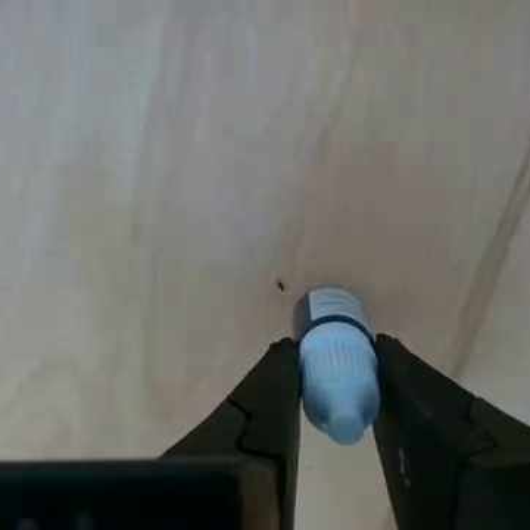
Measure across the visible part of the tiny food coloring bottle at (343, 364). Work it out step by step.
Real size ~ 1.5 cm
Edge pixels: (301, 368), (377, 361)
Size in pixels = sqrt((377 - 301)**2 + (368 - 361)**2) = 76 px
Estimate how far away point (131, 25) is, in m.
0.12
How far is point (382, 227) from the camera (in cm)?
11.8
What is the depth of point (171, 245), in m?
0.12
